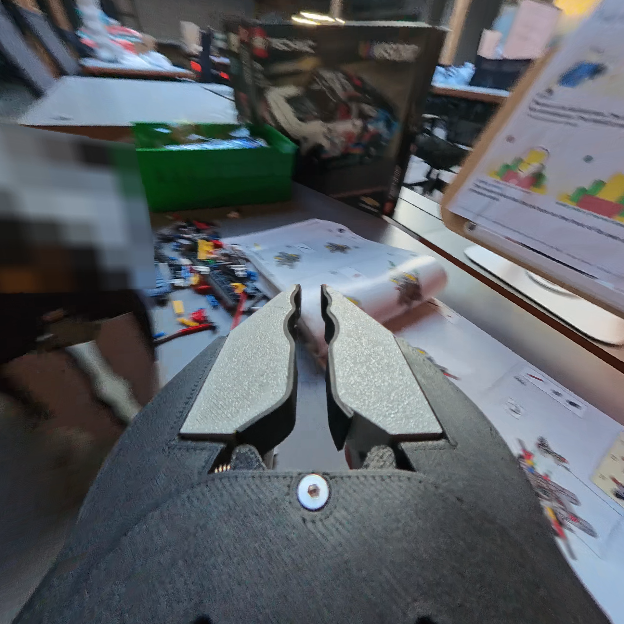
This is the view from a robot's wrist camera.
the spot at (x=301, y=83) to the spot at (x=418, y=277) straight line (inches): 19
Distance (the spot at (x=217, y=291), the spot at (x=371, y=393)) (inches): 11
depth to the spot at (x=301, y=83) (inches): 20
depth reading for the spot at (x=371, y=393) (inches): 3
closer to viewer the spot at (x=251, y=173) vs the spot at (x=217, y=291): spot at (x=217, y=291)
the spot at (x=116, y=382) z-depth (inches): 7
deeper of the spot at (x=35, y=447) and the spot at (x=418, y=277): spot at (x=418, y=277)
